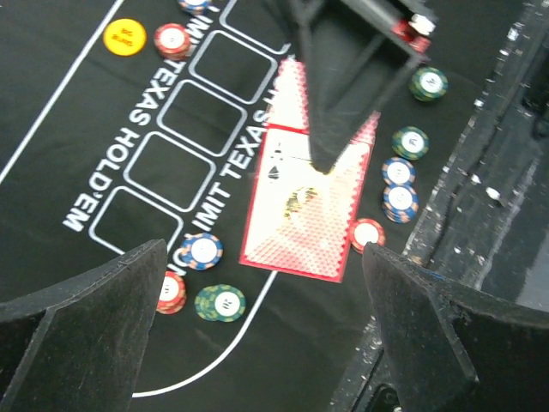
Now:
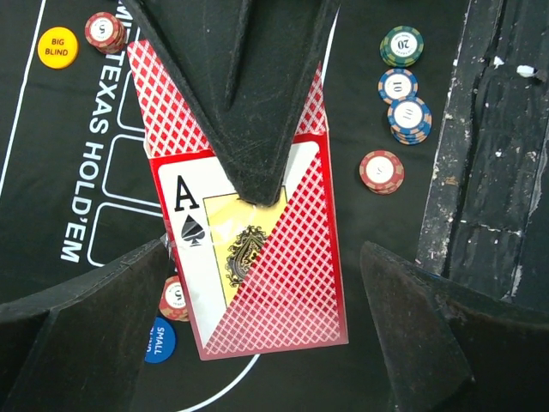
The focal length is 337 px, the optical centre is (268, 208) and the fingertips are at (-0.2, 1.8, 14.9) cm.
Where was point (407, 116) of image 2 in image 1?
[399, 199]
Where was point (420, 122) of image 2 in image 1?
[408, 207]
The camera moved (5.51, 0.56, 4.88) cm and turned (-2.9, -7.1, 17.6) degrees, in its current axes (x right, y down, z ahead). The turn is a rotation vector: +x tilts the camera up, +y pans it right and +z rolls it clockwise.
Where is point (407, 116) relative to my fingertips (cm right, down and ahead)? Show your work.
Match in image 1: (399, 199)
Lens distortion: small
Without the rotation = (399, 199) rotated by (2.9, 7.1, -17.6) degrees = (438, 133)
Parallax in x = 438 − 407 = 31 px
Pixels from centre = 438 − 268 = 170 px
Depth = (focal length × move right − pixels from centre × move ahead) / parallax = (337 × 5.51 − 170 × 4.88) / 31 = (1856.87 − 829.6) / 31 = 1027.27 / 31 = 33.1 cm
Right of the camera ≈ 13.8 cm
Down from the camera ≈ -9.2 cm
Offset = (right, down, depth) − fingertips = (13.8, -9.2, 33.1) − (-0.2, 1.8, 14.9) = (14.0, -11.0, 18.2) cm
Between the fingers? no
